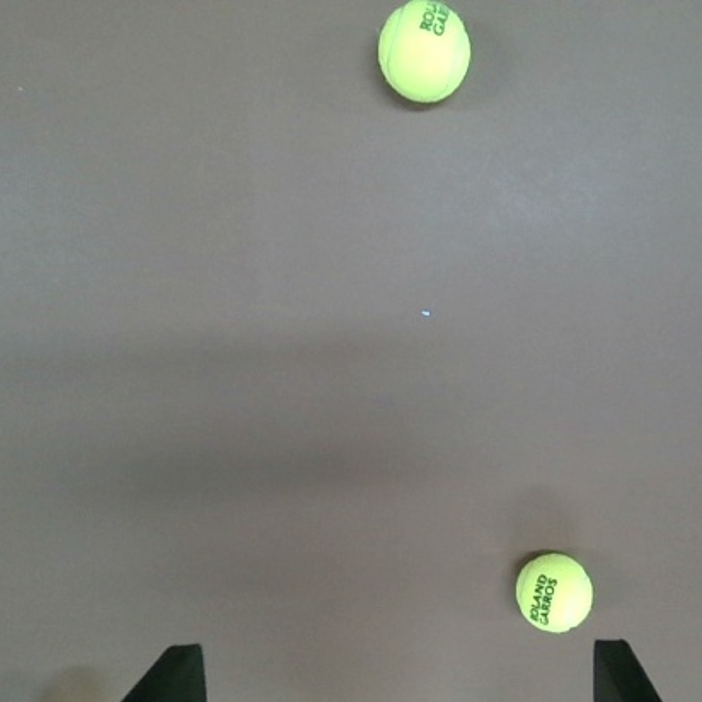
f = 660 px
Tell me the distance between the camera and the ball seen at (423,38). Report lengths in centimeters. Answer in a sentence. The camera sees the ball seen at (423,38) at a depth of 46.4 cm.
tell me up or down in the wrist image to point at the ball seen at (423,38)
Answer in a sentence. To point right at the ball seen at (423,38), the image-frame shift for the gripper is up.
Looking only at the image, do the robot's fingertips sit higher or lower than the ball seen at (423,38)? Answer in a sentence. The robot's fingertips are lower in the image.
